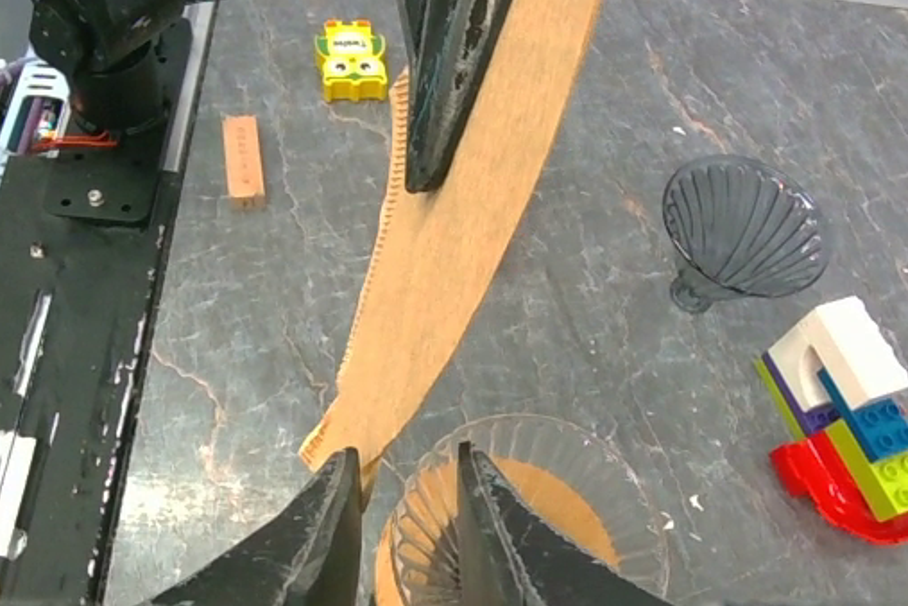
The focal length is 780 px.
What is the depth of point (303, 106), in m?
0.594
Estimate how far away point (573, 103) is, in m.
0.629
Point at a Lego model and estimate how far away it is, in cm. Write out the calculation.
Position in the image: (855, 461)
Endpoints: (808, 315), (878, 542)
Span in pixels = sqrt((878 - 808)^2 + (542 - 315)^2) = 238 px
Actual span: about 14.4 cm
Distance = focal length * actual span / span in pixels = 780 * 14.4 / 238 = 47.2 cm
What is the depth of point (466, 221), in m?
0.139
